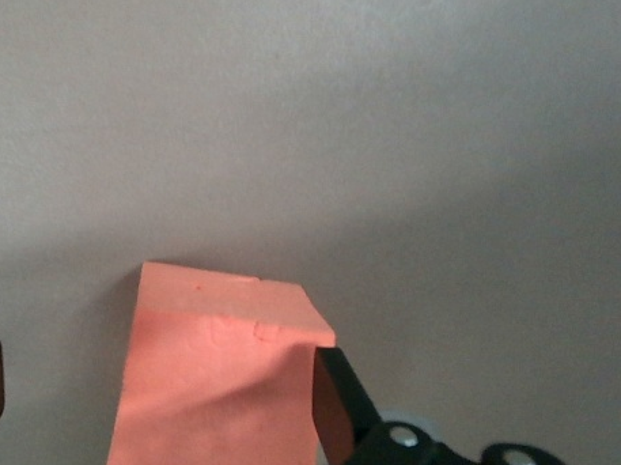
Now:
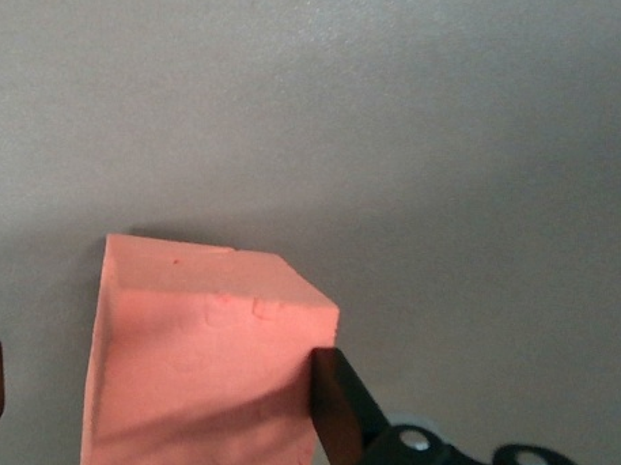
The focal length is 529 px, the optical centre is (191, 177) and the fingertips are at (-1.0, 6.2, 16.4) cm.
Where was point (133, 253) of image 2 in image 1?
[161, 279]
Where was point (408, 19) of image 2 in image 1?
[419, 70]
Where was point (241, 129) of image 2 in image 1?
[266, 170]
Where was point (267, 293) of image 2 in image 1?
[270, 317]
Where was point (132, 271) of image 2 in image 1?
[154, 294]
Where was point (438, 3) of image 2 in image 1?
[446, 55]
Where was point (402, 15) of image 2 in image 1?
[414, 66]
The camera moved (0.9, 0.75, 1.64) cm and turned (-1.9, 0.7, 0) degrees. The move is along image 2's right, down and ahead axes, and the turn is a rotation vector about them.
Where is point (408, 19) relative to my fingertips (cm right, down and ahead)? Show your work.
Match in image 1: (419, 70)
Lens distortion: small
Corrected for the turn = (419, 70) rotated by (1.9, -0.7, 0) degrees = (413, 52)
Disparity in y = 52 - 19 = 33 px
Pixels from centre = 52 - 177 = -125 px
Depth = (focal length * move down - pixels from centre * move ahead) / disparity = (529 * 0.75 - (-125) * 1.64) / 33 = (396.75 - (-205)) / 33 = 601.75 / 33 = 18.2 cm
Right of the camera = (x - centre x) * depth / focal length = (408 - 191) * 18.2 / 529 = 7.5 cm
Down from the camera = (y - centre y) * depth / focal length = (19 - 177) * 18.2 / 529 = -5.4 cm
Offset = (right, down, depth) - fingertips = (7.5, -5.4, 18.2) - (-1.0, 6.2, 16.4) = (8.5, -11.6, 1.8) cm
Would closing now pinch that exact spot? no
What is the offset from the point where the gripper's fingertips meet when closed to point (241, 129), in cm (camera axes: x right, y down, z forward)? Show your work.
Match in image 1: (266, 170)
Lens distortion: small
Corrected for the turn = (266, 170) rotated by (1.9, -0.7, 0) degrees = (259, 152)
Disparity in y = 152 - 129 = 23 px
Pixels from centre = 152 - 177 = -25 px
Depth = (focal length * move down - pixels from centre * move ahead) / disparity = (529 * 0.75 - (-25) * 1.64) / 23 = (396.75 - (-41)) / 23 = 437.75 / 23 = 19.0 cm
Right of the camera = (x - centre x) * depth / focal length = (241 - 191) * 19.0 / 529 = 1.8 cm
Down from the camera = (y - centre y) * depth / focal length = (129 - 177) * 19.0 / 529 = -1.7 cm
Offset = (right, down, depth) - fingertips = (1.8, -1.7, 19.0) - (-1.0, 6.2, 16.4) = (2.8, -7.9, 2.6) cm
Would closing now pinch that exact spot? no
